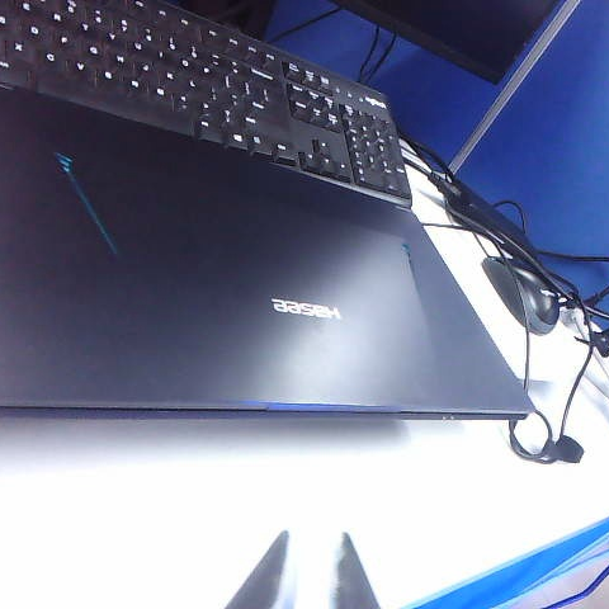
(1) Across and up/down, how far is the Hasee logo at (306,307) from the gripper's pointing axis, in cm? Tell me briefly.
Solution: Move 3.3 cm left and 9.3 cm down.
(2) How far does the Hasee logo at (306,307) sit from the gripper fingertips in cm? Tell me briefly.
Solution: About 26.3 cm.
